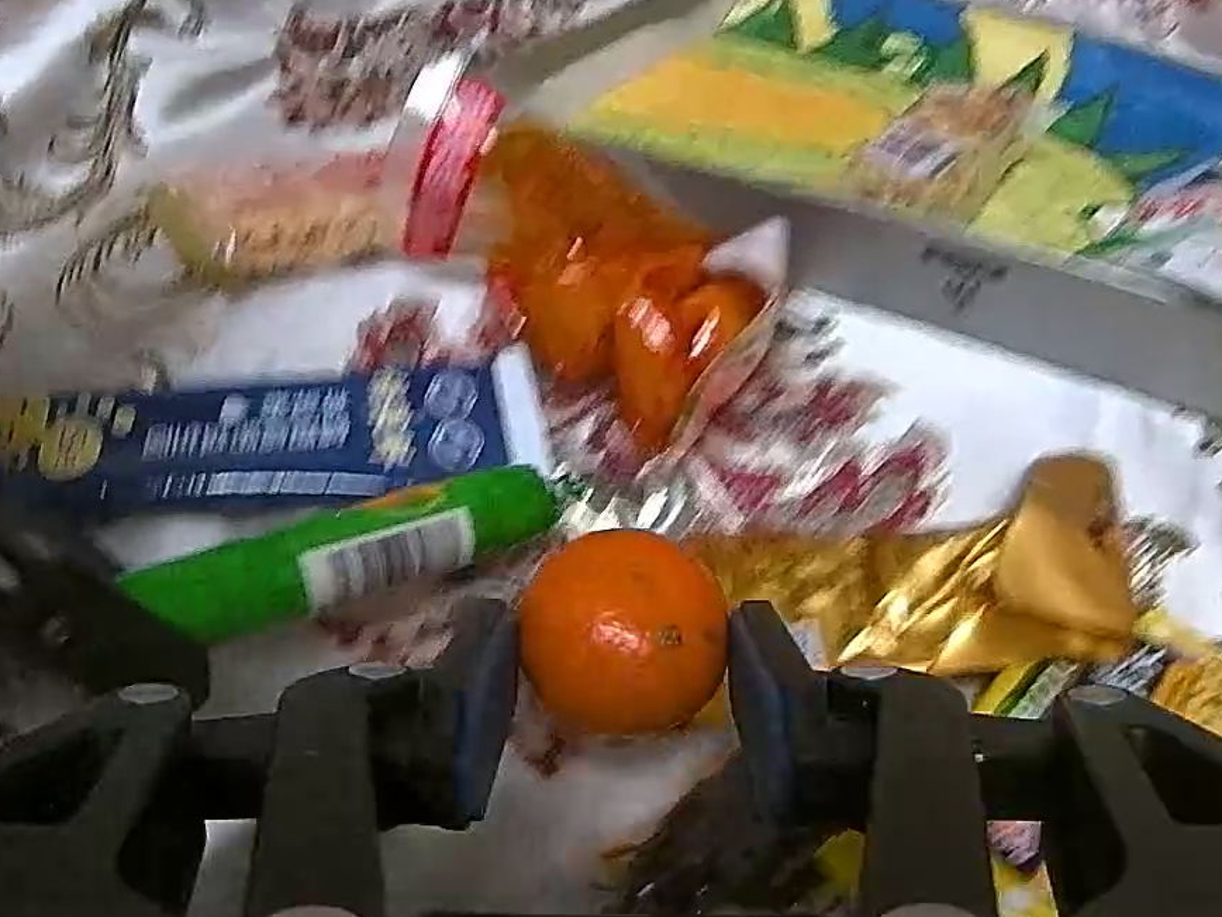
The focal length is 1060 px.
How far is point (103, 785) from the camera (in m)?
0.068
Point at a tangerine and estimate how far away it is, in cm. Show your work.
Position in the image: (622, 621)
Edges: (622, 530), (622, 734)
Size in the image = 734 − 530 = 204 px
Real size ≈ 2.9 cm
Depth = focal length × real size ÷ size in the image = 1060 × 2.9 ÷ 204 = 15.1 cm
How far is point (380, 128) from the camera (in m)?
0.397
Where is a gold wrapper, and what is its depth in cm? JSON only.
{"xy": [1029, 583], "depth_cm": 19.5}
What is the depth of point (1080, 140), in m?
0.417
